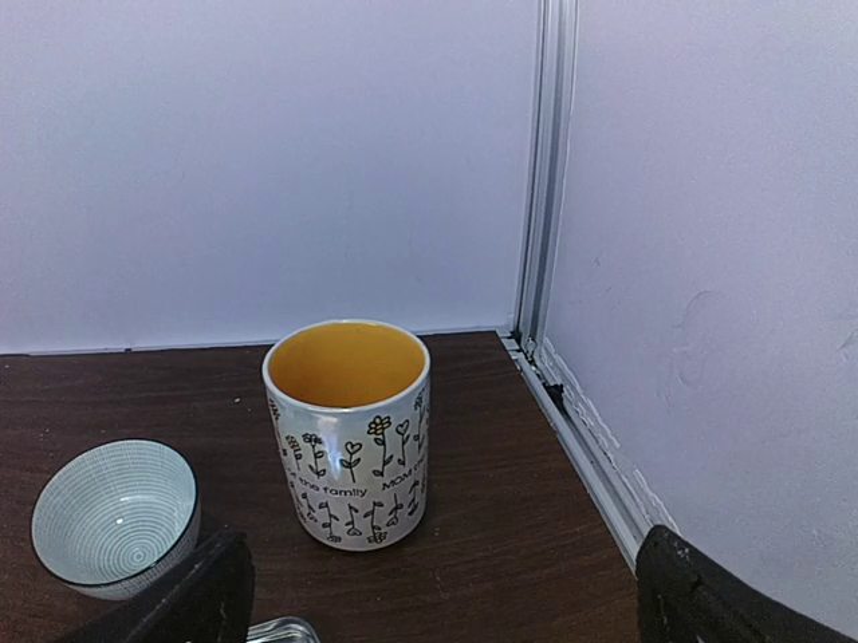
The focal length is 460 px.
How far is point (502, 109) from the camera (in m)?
0.429
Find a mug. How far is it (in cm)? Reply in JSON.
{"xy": [349, 432], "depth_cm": 20.2}
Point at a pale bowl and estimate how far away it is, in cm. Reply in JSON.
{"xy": [115, 516], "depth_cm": 22.6}
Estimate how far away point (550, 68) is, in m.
0.400
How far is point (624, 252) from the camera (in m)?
0.359
